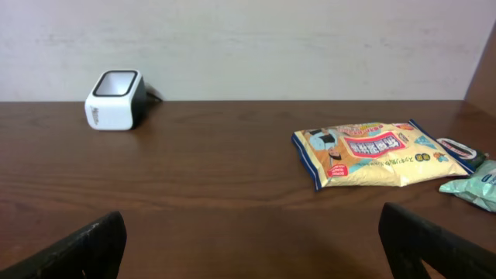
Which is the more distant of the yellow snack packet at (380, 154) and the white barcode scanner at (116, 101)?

the white barcode scanner

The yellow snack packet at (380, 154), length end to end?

21.0 cm

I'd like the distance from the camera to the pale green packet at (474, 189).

31.7 cm

